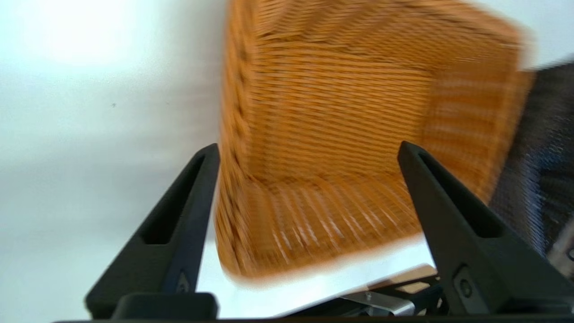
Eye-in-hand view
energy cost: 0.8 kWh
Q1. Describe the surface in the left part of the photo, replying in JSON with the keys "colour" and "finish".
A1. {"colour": "white", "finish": "smooth"}

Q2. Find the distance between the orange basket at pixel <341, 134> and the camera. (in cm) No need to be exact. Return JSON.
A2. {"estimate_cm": 28}

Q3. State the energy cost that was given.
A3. The energy cost given is 0.8 kWh.

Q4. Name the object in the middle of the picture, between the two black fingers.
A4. It is an empty orange basket with ridged sides.

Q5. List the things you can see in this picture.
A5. An orange basket, a pair of black gripper fingers, a pale surface, some cables and a dark item at the right edge are in view.

